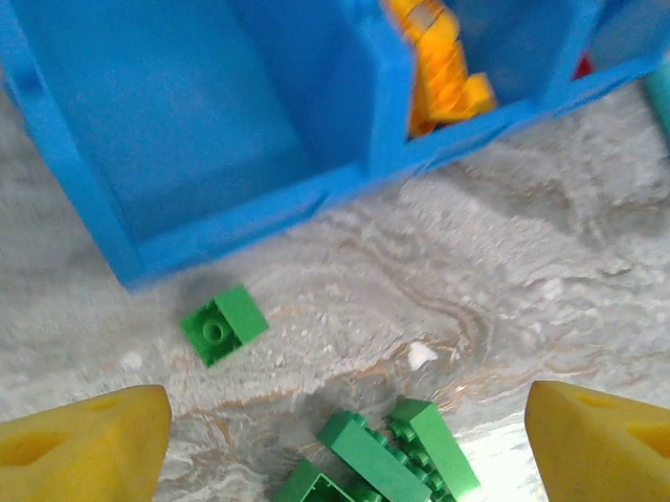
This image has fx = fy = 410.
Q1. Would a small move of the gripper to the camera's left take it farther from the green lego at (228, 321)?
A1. no

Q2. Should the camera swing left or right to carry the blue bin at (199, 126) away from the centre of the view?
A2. right

